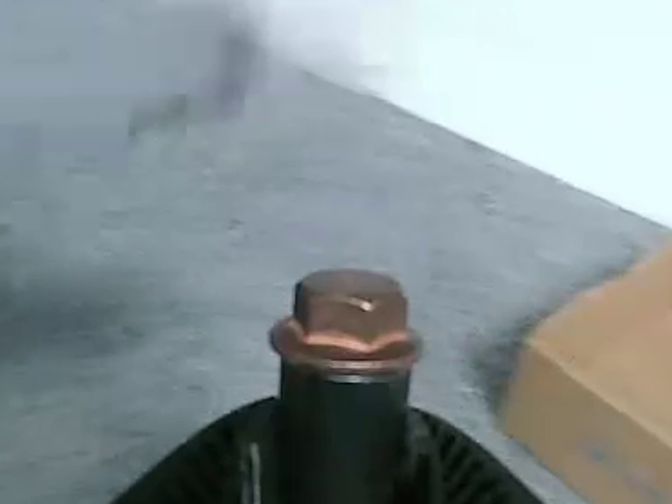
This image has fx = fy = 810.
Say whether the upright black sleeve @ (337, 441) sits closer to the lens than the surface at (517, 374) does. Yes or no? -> Yes.
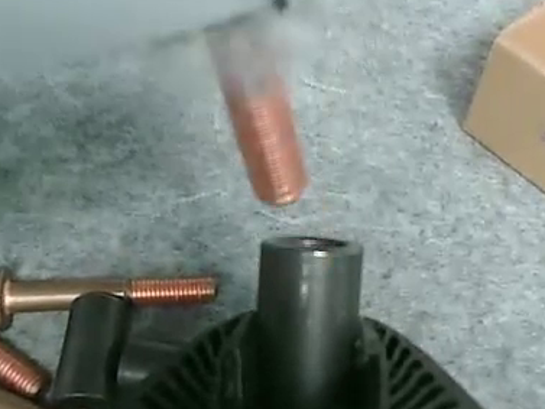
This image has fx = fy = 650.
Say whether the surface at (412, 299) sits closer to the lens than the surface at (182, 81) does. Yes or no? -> Yes.
